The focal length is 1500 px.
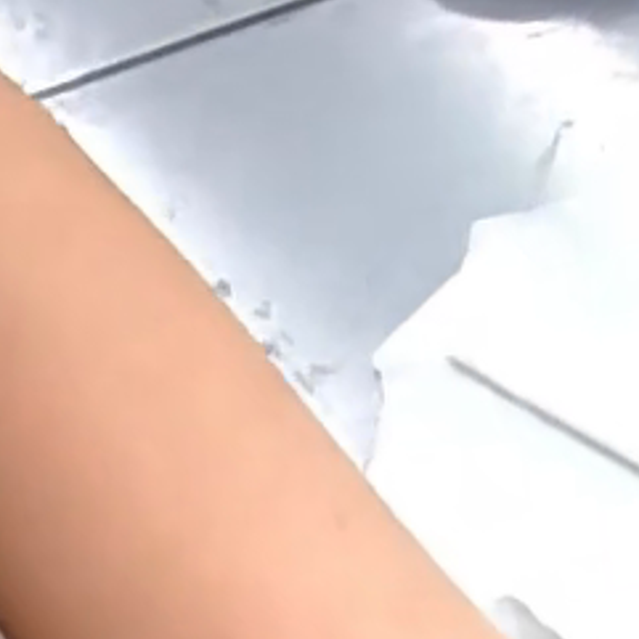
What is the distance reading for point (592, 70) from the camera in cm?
45.4

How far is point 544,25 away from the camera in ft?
1.603

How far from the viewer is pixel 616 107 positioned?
438 millimetres

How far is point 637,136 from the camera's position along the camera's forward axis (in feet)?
1.398

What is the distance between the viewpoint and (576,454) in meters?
0.356

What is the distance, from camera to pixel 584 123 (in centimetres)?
43.0

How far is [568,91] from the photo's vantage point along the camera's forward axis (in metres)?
0.451

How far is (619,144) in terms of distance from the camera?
0.424 meters

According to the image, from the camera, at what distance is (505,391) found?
369mm
